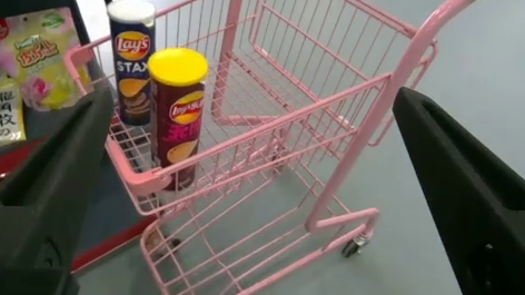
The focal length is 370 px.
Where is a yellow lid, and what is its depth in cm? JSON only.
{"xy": [176, 64], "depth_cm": 41.8}
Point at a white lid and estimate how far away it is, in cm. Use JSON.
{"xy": [129, 10], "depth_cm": 51.5}
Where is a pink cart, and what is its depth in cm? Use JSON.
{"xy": [315, 57], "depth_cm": 175.9}
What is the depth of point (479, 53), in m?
1.753
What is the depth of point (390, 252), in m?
1.113
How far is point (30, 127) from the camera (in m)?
0.766
